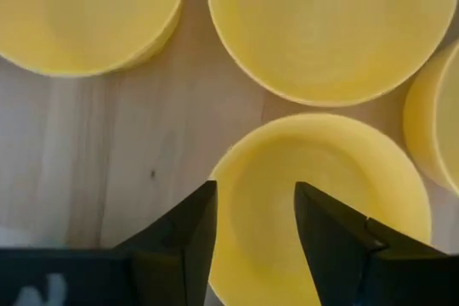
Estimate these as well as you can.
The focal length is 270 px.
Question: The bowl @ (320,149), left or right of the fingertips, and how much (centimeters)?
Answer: 5.0 centimeters right, roughly.

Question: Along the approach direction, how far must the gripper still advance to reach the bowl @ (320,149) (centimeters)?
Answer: 7.9 centimeters or so.

